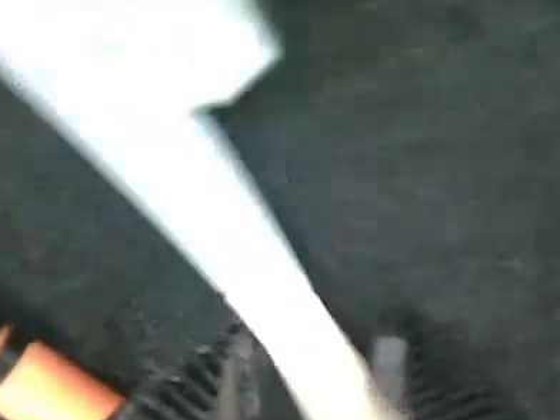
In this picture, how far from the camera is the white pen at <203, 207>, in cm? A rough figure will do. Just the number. 10
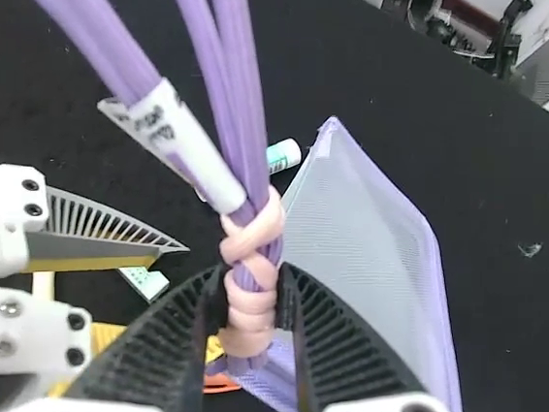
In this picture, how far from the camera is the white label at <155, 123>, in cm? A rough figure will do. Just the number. 9
